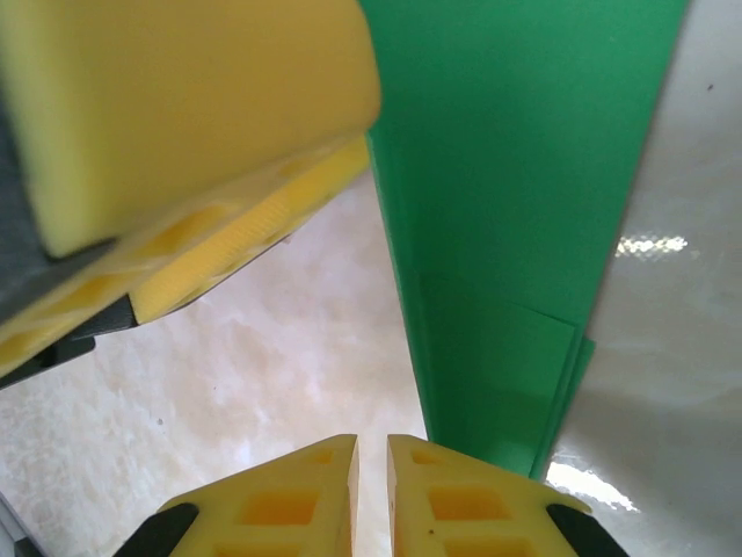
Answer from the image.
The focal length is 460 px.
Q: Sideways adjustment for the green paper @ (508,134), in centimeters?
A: Right: 3.0cm.
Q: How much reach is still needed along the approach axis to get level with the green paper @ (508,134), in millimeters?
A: 37mm.
